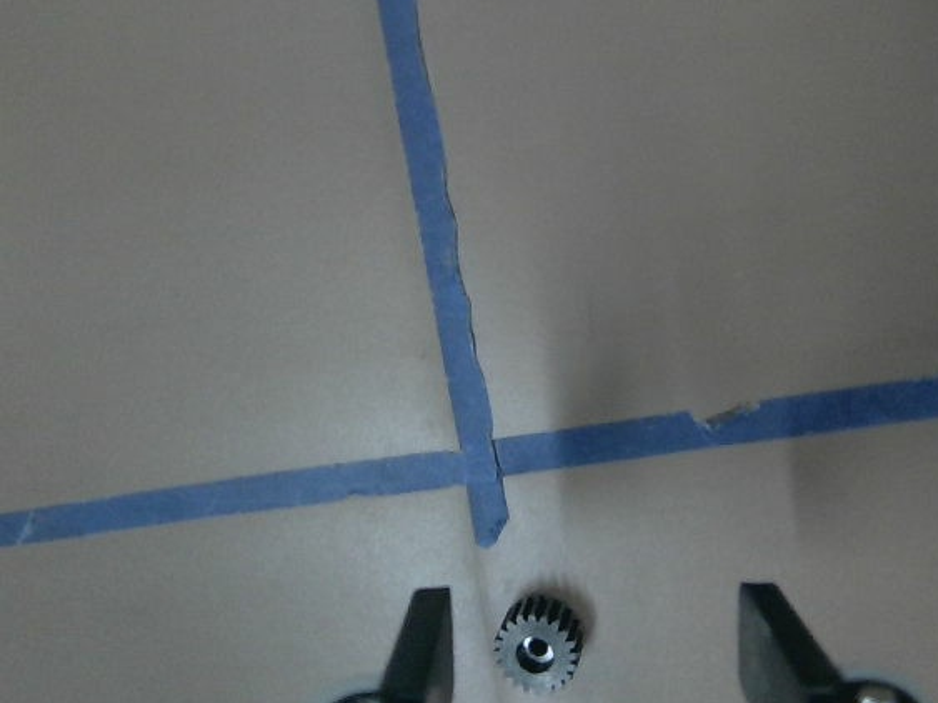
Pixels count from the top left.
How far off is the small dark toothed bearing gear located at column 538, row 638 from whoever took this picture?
20.0 cm
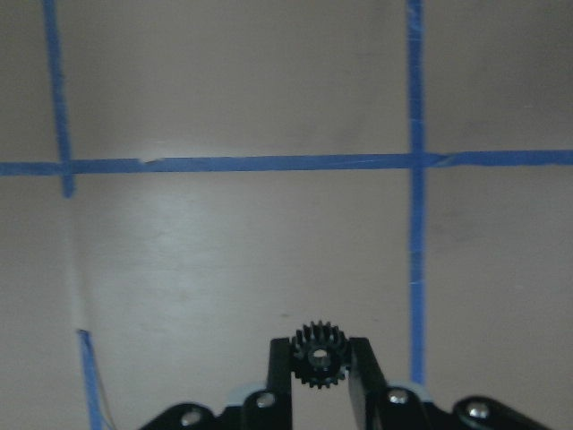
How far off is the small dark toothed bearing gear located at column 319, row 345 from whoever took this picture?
14.3 cm
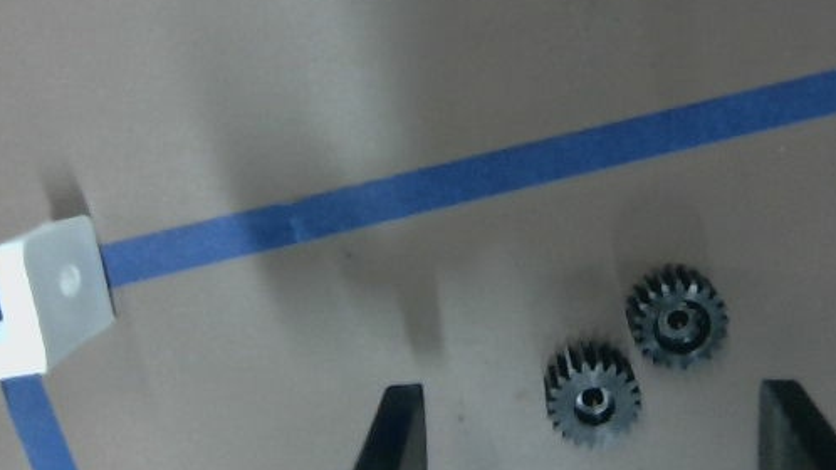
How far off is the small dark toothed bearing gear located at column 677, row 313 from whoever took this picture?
17.8 cm
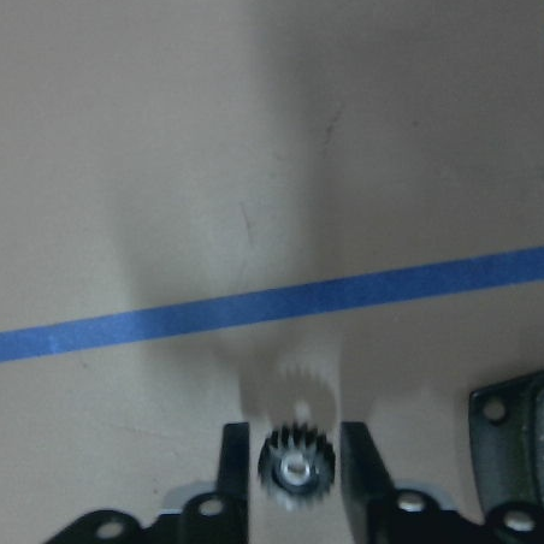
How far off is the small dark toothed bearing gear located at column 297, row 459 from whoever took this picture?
16.1 cm
